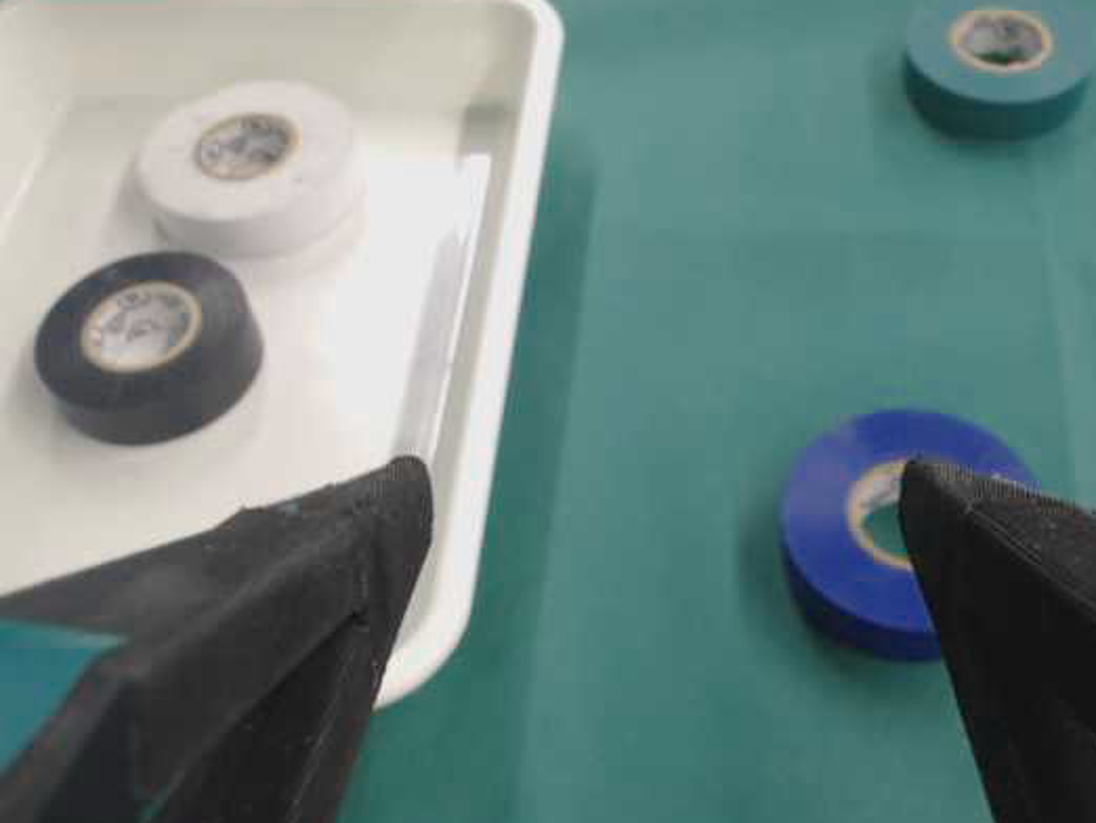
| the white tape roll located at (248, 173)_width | 0.076 m |
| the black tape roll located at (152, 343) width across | 0.065 m |
